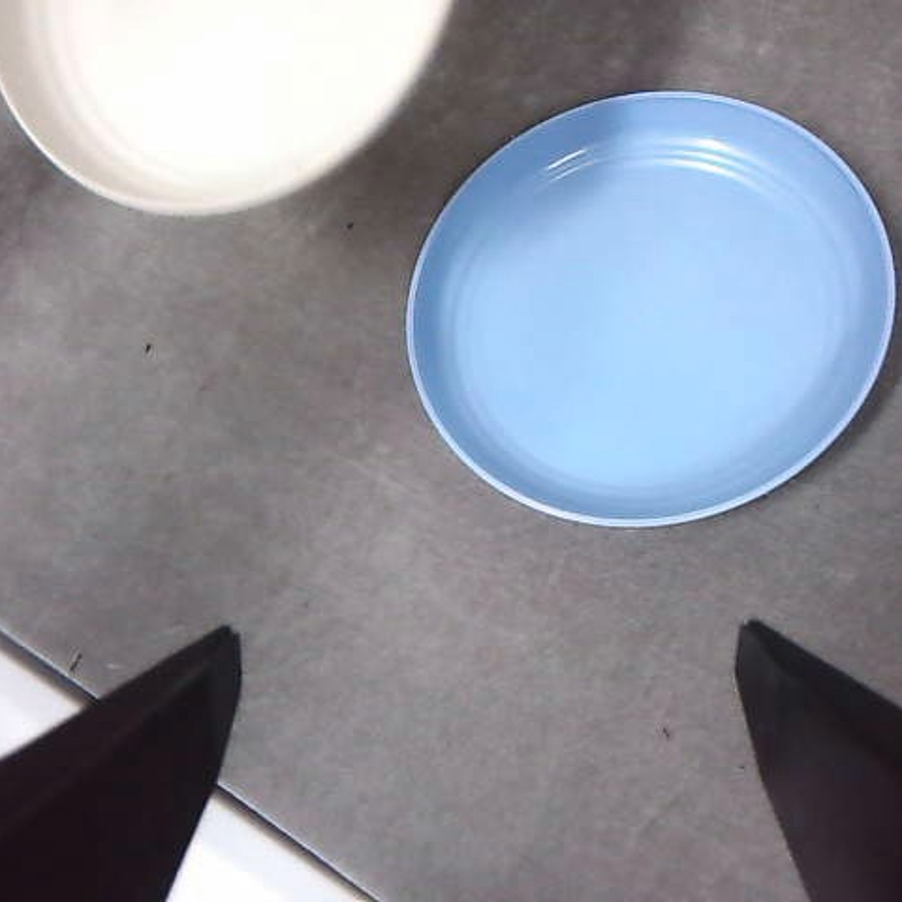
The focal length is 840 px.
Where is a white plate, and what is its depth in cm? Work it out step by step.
Position in the image: (202, 85)
Edges: (8, 108), (397, 108)
Size in the image = 397 - 8 = 389 px
Physical size ≈ 16.7 cm
Distance from the camera = focal length * physical size / size in the image = 840 * 16.7 / 389 = 36.1 cm
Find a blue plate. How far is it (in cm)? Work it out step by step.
Position in the image: (653, 303)
Edges: (408, 310), (895, 310)
Size in the image = 895 - 408 = 487 px
Physical size ≈ 19.8 cm
Distance from the camera = focal length * physical size / size in the image = 840 * 19.8 / 487 = 34.2 cm
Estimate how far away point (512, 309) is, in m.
0.386
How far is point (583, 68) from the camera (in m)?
0.426
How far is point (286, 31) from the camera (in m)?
0.385
